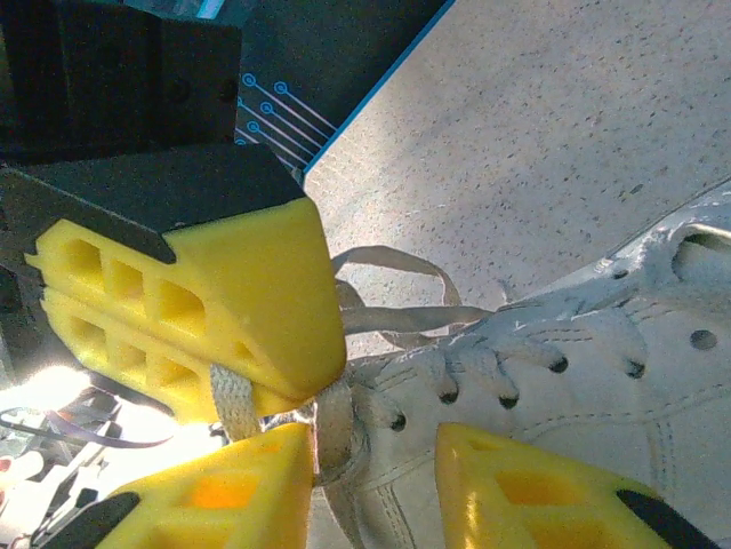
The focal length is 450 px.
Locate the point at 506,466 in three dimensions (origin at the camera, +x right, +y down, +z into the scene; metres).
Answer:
(0.022, 0.030, 0.071)

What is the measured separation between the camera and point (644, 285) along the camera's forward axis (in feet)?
0.313

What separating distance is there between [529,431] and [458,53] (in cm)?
40.5

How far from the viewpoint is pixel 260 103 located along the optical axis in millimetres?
625

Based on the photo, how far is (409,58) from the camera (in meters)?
0.516

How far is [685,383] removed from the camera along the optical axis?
8.3 centimetres

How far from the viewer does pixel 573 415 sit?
9.2 centimetres

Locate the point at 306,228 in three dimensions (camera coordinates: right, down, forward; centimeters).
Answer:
(-1.2, -1.0, 9.2)

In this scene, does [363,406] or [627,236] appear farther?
[627,236]

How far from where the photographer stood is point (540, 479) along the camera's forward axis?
0.071 meters

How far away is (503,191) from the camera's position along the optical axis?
0.268 m

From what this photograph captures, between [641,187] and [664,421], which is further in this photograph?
[641,187]

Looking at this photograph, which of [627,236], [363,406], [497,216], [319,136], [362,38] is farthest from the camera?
[319,136]

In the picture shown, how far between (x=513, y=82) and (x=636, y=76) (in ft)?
0.335

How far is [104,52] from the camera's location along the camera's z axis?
10.2 centimetres

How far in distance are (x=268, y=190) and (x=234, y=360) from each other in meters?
0.036

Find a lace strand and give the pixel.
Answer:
[334, 429]

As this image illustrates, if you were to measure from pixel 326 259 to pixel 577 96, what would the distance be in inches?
9.01
